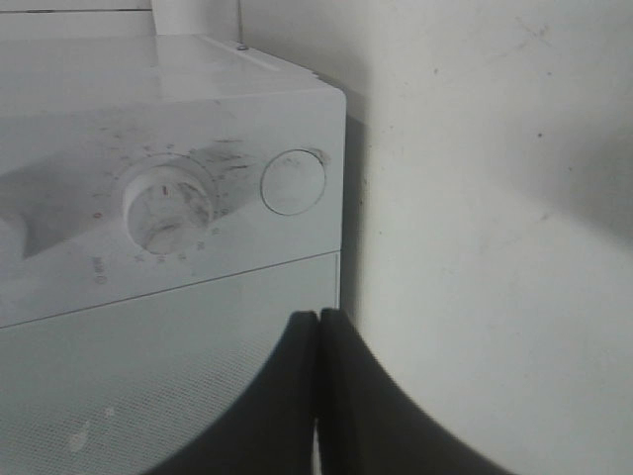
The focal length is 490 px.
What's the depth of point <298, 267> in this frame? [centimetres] 27.3
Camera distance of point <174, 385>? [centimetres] 27.0
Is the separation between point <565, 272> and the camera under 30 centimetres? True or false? true
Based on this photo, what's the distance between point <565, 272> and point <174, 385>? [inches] 8.1
